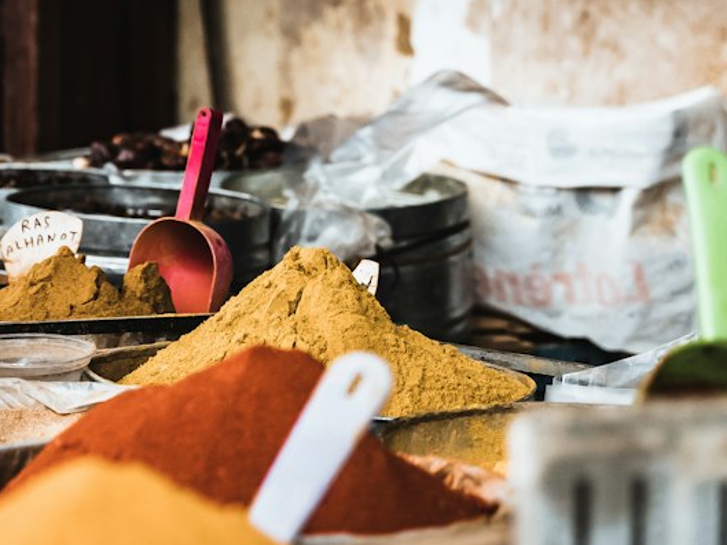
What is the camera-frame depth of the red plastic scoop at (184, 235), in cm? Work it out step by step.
Opposite edges: (200, 109), (200, 314)
Real span across the line of sight ≈ 18.1 cm
Span in the image = 314 - 109 = 205 px
Focal length ≈ 1990 px
Distance = focal length × real span / span in the image = 1990 × 18.1 / 205 = 175.7 cm
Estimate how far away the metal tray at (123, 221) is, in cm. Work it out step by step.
Opposite edges: (7, 191), (272, 247)
Real span across the line of sight ≈ 26.6 cm
Span in the image = √((272 - 7)² + (247 - 191)²) = 271 px
Distance = focal length × real span / span in the image = 1990 × 26.6 / 271 = 195.3 cm
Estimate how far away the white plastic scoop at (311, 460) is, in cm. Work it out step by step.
Opposite edges: (375, 355), (260, 532)
Real span across the line of sight ≈ 8.7 cm
Span in the image = √((375 - 260)² + (532 - 355)²) = 211 px
Distance = focal length × real span / span in the image = 1990 × 8.7 / 211 = 82.1 cm
